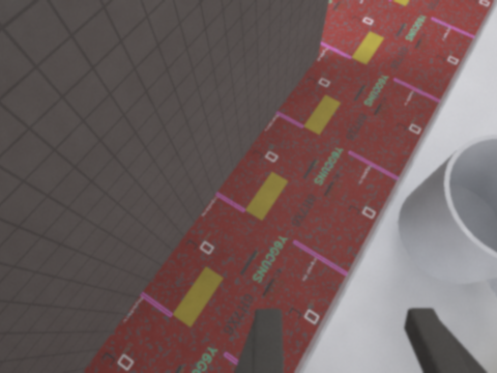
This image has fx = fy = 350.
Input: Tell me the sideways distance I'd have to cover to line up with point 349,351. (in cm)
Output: Right 3.1 cm.
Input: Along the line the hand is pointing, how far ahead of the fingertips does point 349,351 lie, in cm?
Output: 9.0 cm.
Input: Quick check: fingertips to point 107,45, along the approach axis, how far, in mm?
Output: 321 mm.
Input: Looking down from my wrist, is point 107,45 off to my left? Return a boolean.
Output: True
